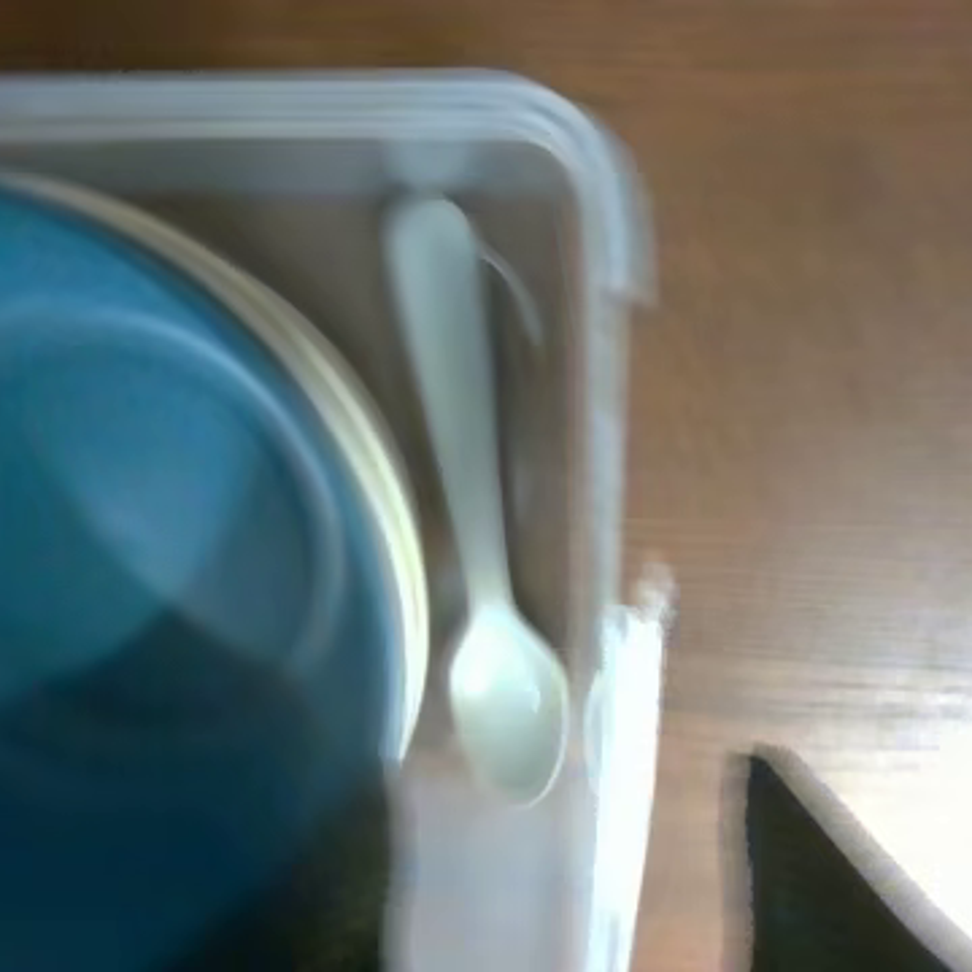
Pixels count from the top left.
> how far is the container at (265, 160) off the gripper centerline, left or right?
left: 7.0 cm
> Is the blue bowl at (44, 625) leftward or rightward of the gripper?
left
> How big a vertical shift, in the gripper's frame, aims the gripper at the container?
up: 5.4 cm
